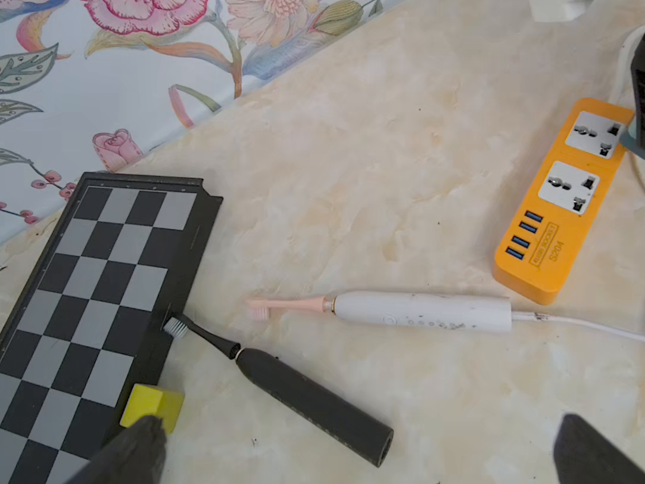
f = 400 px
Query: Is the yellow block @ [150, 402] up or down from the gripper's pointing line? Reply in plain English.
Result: In the gripper's frame, the vertical direction toward the yellow block @ [150, 402] is down.
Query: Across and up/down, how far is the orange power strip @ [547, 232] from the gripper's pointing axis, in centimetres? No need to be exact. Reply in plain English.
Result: The in-plane displacement from the gripper axis to the orange power strip @ [547, 232] amounts to 13 cm to the right and 5 cm down.
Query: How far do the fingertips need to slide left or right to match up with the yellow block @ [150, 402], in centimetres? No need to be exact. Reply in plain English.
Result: I need to move sideways to line up with the yellow block @ [150, 402], and the move is 16 cm to the left.
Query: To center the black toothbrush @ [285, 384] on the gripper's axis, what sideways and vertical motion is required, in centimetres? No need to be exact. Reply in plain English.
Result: The in-plane displacement from the gripper axis to the black toothbrush @ [285, 384] amounts to 6 cm to the left and 16 cm down.
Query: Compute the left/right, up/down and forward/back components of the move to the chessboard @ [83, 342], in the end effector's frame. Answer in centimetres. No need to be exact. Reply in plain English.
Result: The TCP reaches the chessboard @ [83, 342] after a tool-frame translation of 24 cm to the left, 16 cm down and 20 cm forward.
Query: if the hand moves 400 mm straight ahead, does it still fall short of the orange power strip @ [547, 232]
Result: no
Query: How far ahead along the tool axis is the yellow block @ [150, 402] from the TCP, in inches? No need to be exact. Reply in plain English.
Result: Along the tool axis, the yellow block @ [150, 402] sits beyond the tool tip by 6 in.
